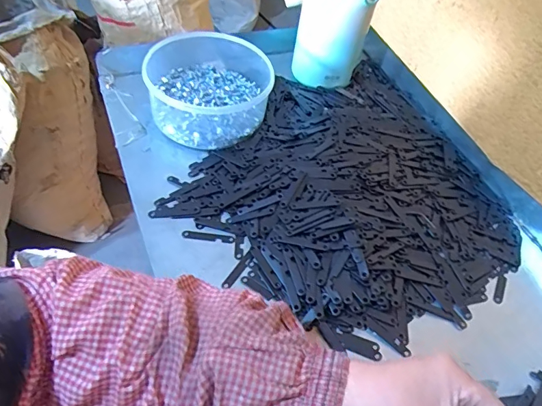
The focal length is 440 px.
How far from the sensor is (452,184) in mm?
511

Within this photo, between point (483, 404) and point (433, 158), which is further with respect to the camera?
point (433, 158)

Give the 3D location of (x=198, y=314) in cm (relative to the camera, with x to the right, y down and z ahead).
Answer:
(-5.2, 8.0, 31.3)

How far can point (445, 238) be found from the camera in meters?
0.46

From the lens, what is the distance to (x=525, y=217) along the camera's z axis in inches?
19.45

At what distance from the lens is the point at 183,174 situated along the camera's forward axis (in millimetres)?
487

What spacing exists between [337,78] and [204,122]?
207 millimetres

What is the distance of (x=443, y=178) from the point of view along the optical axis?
514 millimetres

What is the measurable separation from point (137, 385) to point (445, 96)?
151.0 cm

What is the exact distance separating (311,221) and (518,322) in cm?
22.1

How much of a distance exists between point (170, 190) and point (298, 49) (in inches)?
10.95

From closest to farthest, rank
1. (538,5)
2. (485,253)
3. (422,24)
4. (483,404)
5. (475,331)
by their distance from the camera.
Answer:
(483,404)
(475,331)
(485,253)
(538,5)
(422,24)

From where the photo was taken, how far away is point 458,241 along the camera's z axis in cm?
46.5

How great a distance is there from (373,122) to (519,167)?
3.205ft

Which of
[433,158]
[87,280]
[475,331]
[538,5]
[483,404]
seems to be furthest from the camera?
[538,5]

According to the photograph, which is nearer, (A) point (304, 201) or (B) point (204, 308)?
(B) point (204, 308)

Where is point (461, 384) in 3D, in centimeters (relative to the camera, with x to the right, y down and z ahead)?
(12.4, 11.8, 28.4)

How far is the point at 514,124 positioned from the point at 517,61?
182 mm

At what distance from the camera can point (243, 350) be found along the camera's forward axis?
0.28m

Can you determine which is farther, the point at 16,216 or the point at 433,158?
the point at 16,216

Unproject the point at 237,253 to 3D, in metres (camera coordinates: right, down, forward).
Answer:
(-0.033, 0.050, 0.430)

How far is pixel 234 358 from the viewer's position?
27.5cm

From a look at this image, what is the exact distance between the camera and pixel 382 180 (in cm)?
48.8
